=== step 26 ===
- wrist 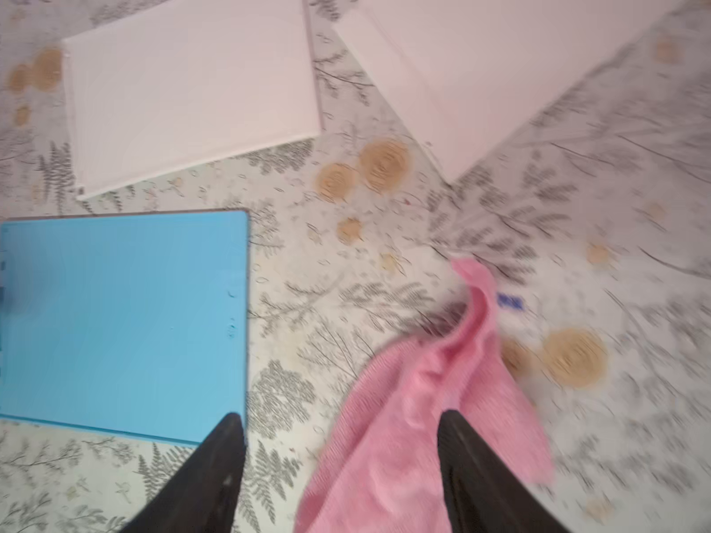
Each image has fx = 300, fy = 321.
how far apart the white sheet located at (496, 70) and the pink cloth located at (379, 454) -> 27.0 centimeters
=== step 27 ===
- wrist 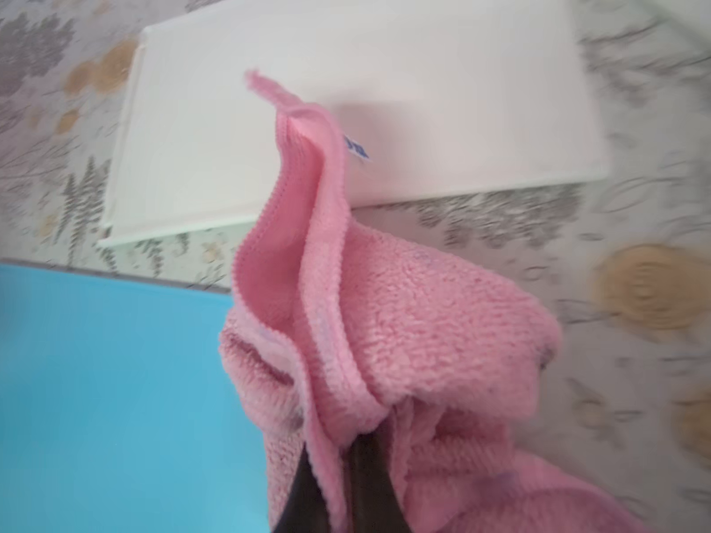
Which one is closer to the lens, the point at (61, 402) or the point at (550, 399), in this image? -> The point at (550, 399)
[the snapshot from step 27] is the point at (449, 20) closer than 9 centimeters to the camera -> No
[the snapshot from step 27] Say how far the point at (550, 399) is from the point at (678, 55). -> 14.0 centimeters
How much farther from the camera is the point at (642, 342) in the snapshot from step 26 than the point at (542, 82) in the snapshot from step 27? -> 6.9 centimeters
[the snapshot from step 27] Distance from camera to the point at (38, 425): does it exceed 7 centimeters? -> Yes
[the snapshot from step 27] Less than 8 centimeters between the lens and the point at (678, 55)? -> No
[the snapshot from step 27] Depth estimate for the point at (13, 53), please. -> 21.1 centimeters
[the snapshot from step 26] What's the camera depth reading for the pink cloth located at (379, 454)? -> 21.4 centimeters
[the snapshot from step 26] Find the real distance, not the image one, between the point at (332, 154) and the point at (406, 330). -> 14.2 centimeters
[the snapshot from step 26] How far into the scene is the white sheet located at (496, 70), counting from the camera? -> 22.0 centimeters
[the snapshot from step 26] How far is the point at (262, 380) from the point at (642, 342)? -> 27.0 centimeters
